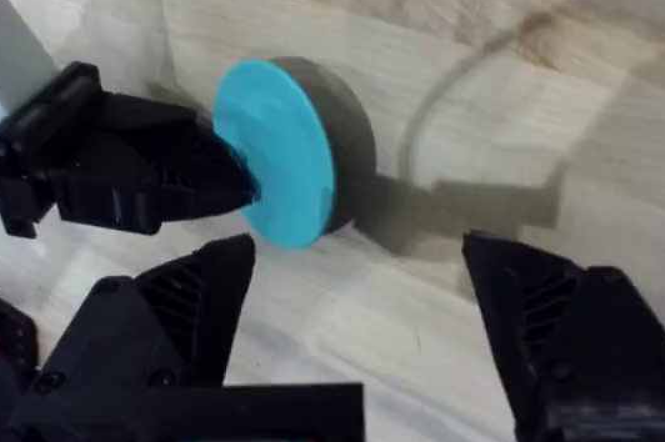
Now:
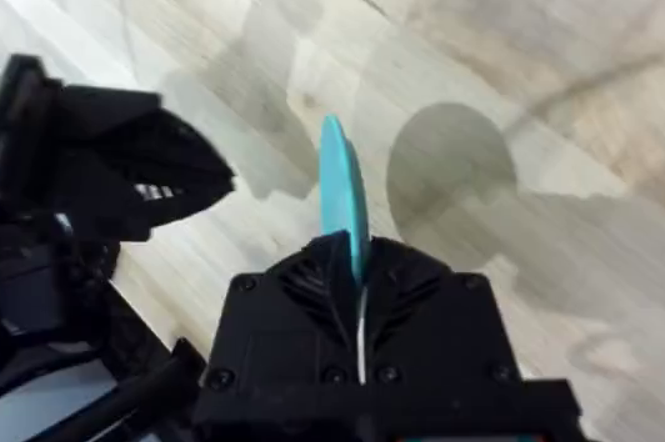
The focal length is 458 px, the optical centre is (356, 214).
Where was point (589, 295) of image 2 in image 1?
[488, 188]
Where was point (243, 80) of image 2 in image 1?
hidden
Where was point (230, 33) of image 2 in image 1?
[63, 49]
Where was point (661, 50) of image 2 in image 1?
out of view
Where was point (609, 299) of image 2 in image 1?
[509, 184]
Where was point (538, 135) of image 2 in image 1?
[376, 34]
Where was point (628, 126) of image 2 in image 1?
out of view
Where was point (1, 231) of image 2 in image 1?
moved
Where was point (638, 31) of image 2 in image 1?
out of view
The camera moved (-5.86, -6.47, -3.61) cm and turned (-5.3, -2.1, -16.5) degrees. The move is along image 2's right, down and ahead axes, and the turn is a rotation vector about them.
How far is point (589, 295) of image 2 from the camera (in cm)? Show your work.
Match in image 1: (488, 188)
Lens distortion: small
Corrected for the turn = (488, 188) rotated by (5.3, 2.1, 16.5) degrees = (515, 187)
Disparity in y = 187 - 295 = -108 px
Pixels from centre = 187 - 214 = -27 px
Depth = (focal length × move down - pixels from centre × move ahead) / disparity = (458 × (-6.47) - (-27) × (-3.61)) / (-108) = (-2963.26 - 97.47) / (-108) = -3060.73 / (-108) = 28.3 cm
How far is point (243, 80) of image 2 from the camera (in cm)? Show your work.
Match in image 1: hidden, so can't triangulate
Depth ≈ 38.2 cm
